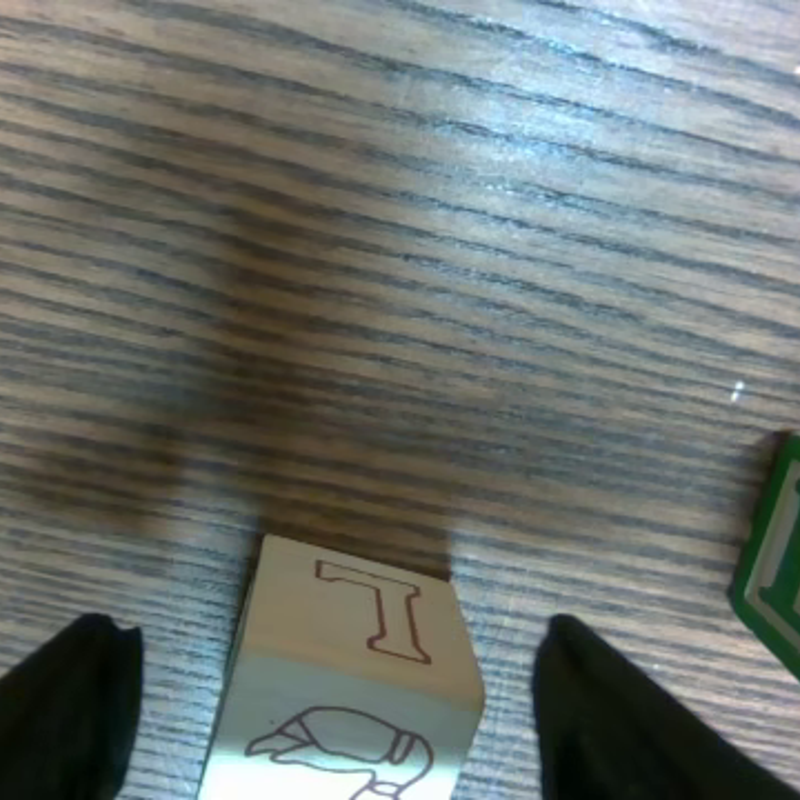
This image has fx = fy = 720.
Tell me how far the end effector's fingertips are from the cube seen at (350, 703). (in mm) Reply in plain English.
approx 12 mm
